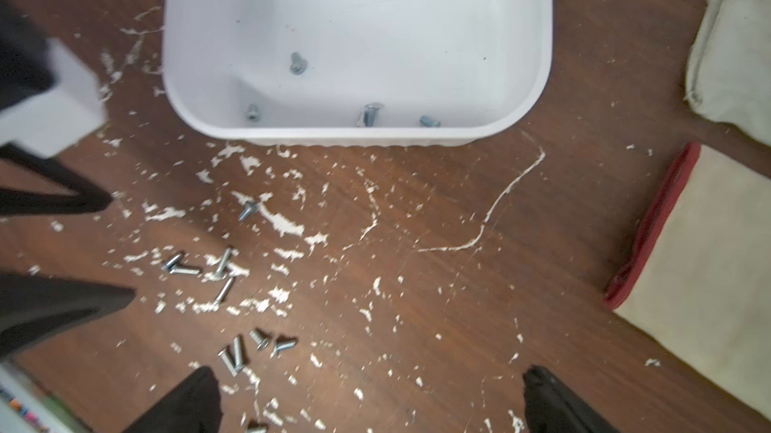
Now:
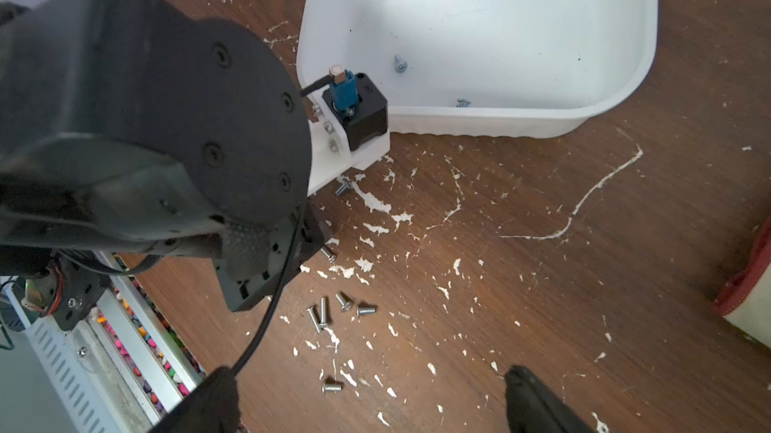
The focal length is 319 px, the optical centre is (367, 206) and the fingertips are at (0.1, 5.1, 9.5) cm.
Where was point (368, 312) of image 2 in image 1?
[288, 346]
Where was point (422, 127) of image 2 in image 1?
[328, 142]
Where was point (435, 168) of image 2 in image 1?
[347, 182]
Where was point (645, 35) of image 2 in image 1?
[542, 45]
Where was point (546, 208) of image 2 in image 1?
[460, 217]
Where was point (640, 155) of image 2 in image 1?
[542, 158]
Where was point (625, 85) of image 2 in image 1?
[527, 96]
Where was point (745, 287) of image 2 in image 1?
[630, 280]
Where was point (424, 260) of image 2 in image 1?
[343, 283]
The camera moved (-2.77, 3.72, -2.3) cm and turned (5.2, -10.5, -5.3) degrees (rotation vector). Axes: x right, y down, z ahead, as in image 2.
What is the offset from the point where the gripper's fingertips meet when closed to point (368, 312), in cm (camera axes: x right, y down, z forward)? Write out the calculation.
Same point in image 1: (288, 346)
Lens distortion: small
Corrected for the turn = (288, 346) rotated by (-5.2, 10.5, 5.3) degrees = (332, 371)
Parallax in y = 371 - 312 = 59 px
Pixels from centre = 371 - 206 = 165 px
Depth = (focal length · move down - pixels from centre · move ahead) / parallax = (319 · 3.72 - 165 · (-2.3)) / 59 = (1186.68 - (-379.5)) / 59 = 1566.18 / 59 = 26.5 cm
Right of the camera ≈ 0.1 cm
Down from the camera ≈ 8.3 cm
From the fingertips = (right, down, depth) - fingertips = (0.1, 8.3, 26.5) - (0.1, 5.1, 9.5) = (0.0, 3.2, 17.0) cm
Between the fingers? no
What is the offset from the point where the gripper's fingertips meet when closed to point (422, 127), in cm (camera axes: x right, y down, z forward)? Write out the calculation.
Same point in image 1: (328, 142)
Lens distortion: small
Corrected for the turn = (328, 142) rotated by (-5.2, 10.5, 5.3) degrees = (391, 171)
Parallax in y = 171 - 127 = 44 px
Pixels from centre = 171 - 206 = -35 px
Depth = (focal length · move down - pixels from centre · move ahead) / parallax = (319 · 3.72 - (-35) · (-2.3)) / 44 = (1186.68 - 80.5) / 44 = 1106.18 / 44 = 25.1 cm
Right of the camera ≈ 4.4 cm
Down from the camera ≈ -5.8 cm
From the fingertips = (right, down, depth) - fingertips = (4.4, -5.8, 25.1) - (0.1, 5.1, 9.5) = (4.3, -10.9, 15.6) cm
Between the fingers? no
